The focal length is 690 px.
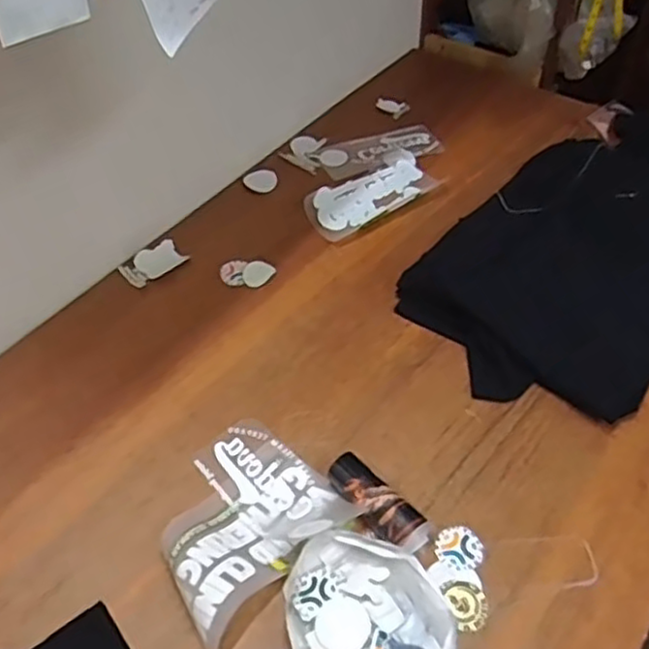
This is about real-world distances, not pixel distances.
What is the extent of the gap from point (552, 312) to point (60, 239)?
2.520ft

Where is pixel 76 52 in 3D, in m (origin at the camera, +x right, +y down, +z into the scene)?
(-0.384, -0.420, 1.065)

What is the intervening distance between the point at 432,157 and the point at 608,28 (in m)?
0.454

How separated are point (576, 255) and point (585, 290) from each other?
81 mm

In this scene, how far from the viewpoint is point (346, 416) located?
0.941 metres

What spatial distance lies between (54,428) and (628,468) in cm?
76.4

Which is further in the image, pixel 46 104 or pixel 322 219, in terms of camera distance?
pixel 322 219

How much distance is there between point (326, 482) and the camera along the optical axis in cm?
87.6

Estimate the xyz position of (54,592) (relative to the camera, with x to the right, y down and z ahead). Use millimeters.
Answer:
(-304, 302, 776)

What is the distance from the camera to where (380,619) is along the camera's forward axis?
29.58 inches

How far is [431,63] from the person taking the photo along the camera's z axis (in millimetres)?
1562

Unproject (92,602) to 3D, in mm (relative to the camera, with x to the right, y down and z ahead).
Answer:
(-261, 312, 775)

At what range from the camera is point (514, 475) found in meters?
0.892

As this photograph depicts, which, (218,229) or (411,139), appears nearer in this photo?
(218,229)

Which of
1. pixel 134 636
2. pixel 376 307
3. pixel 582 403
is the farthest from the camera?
pixel 376 307

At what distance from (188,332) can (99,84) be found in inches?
16.79

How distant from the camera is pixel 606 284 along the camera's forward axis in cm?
103.7

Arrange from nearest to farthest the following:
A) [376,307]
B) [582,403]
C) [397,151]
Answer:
[582,403]
[376,307]
[397,151]

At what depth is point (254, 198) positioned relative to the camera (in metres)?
1.260

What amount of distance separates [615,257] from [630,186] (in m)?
0.182

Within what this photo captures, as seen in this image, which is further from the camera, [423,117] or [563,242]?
[423,117]

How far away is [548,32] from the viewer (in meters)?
1.412

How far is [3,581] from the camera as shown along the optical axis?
78.6 cm
